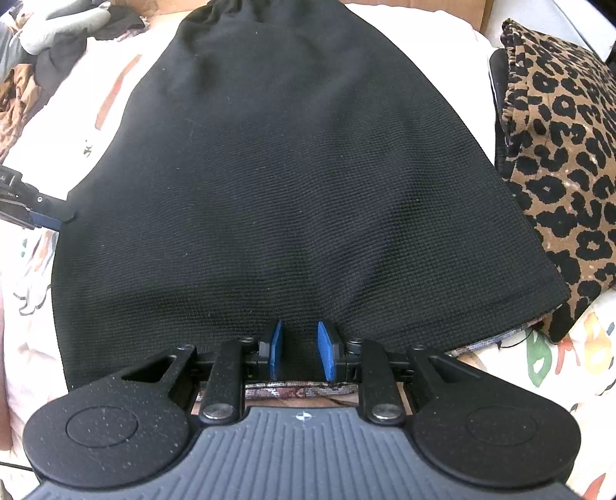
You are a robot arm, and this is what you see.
What's the distance from my viewpoint to the point at <124, 301> in millimeters? Digits only. -> 171
How far into the scene is the point at <341, 59>, counting from the camera in millimeters? Digits only. -> 223
How far away does the point at <85, 127> sit from the point where this was shot in millimeters? Digits only. -> 266
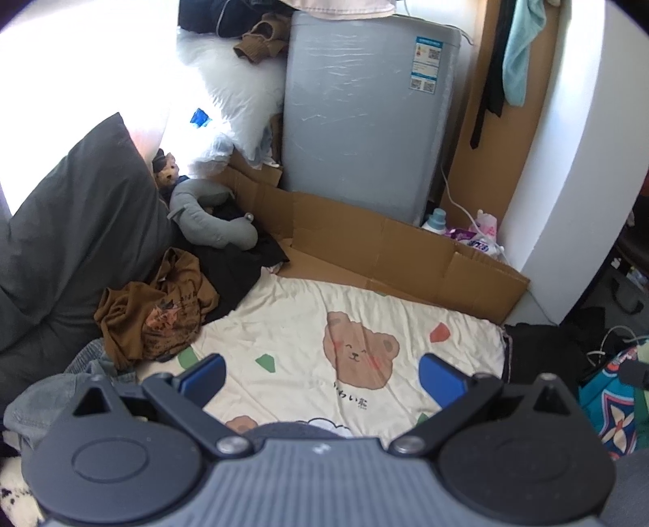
What's the distance from my viewpoint to the point at <482, 273> in millimeters? Digits only. -> 713
How far into the scene is the point at <563, 306>, counting from the camera in millimeters? Digits only. -> 665
How far away does the point at <183, 254> sit from the point where this was shot in millimeters? Digits only. -> 718
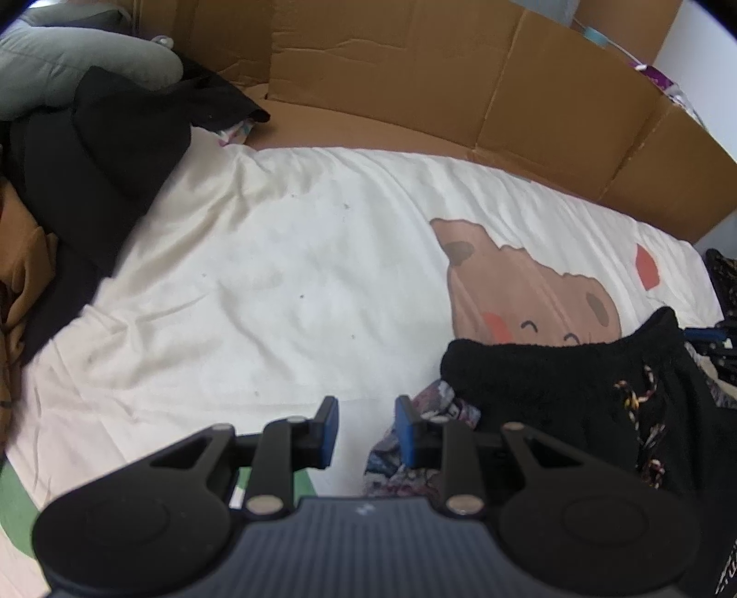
What's the distance from my viewpoint to the point at <173, 266> in millimeters? Digits only. -> 201
How far into the scene is the point at <424, 441>, counting from the camera in millimeters? Digits only. -> 100
How far away does the point at <213, 478> sit from the point where this was shot in millimeters? Digits only. -> 68
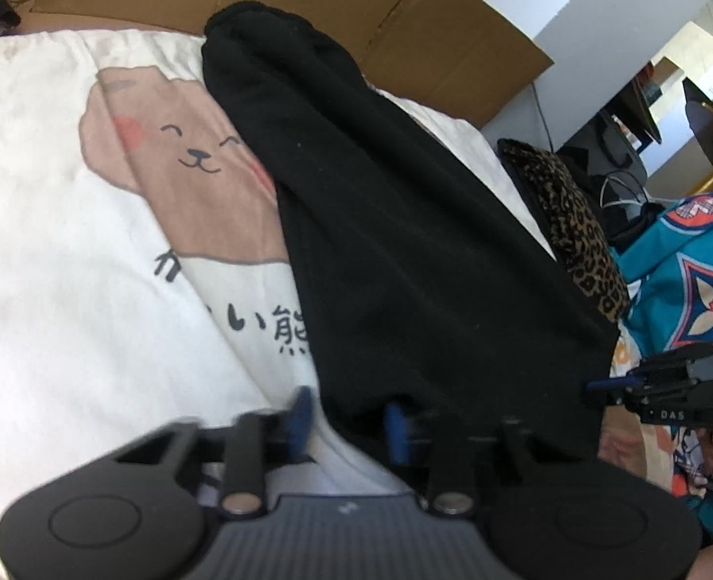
What's the distance from my viewpoint to the point at <220, 141> in millimeters? Digits only. -> 198
How far into the scene is the point at <544, 96>, counting from the camera in millimeters? Digits only. -> 483
How far away does the point at <205, 555> sit from the point where this was shot in millimeters? Digits only. -> 42
